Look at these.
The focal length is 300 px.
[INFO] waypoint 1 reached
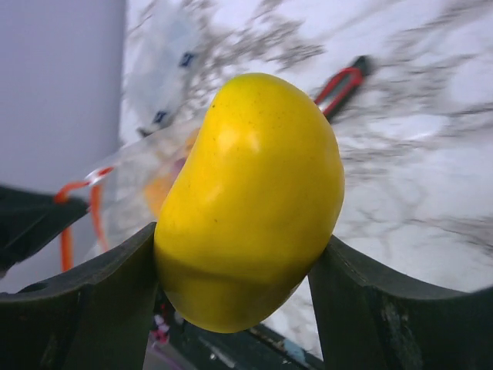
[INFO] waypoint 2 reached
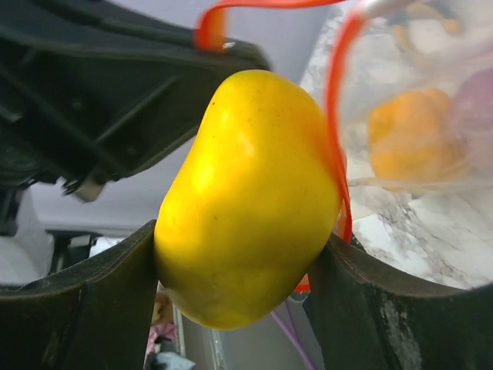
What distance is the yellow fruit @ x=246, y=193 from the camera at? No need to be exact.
About 9 centimetres
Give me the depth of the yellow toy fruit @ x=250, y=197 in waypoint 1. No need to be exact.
About 9 centimetres
